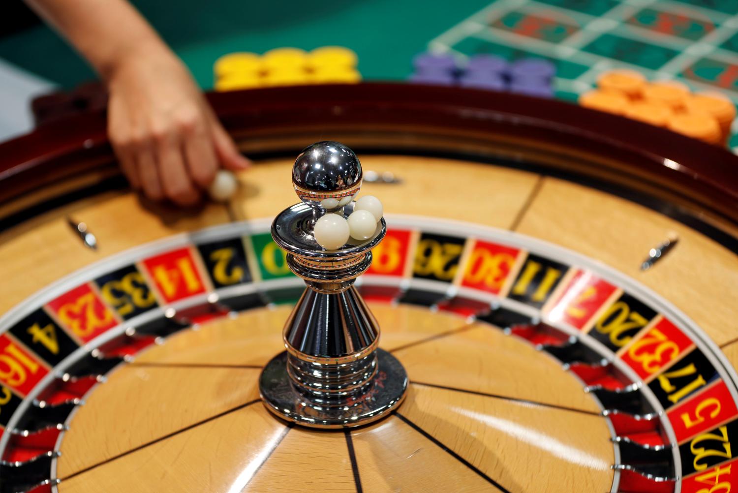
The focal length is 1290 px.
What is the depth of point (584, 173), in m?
0.658
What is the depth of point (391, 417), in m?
0.519
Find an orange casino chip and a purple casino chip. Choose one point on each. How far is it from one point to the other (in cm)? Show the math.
Orange casino chip: pixel (622, 82), depth ≈ 104.9 cm
Purple casino chip: pixel (483, 81), depth ≈ 110.1 cm
Difference across the image ≈ 10.9 cm
Depth difference = 110.1 - 104.9 = 5.2 cm
Straight-line distance = sqrt(difference across the image^2 + depth difference^2) = sqrt(10.9^2 + 5.2^2) = 12.1 cm
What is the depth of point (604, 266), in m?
0.612
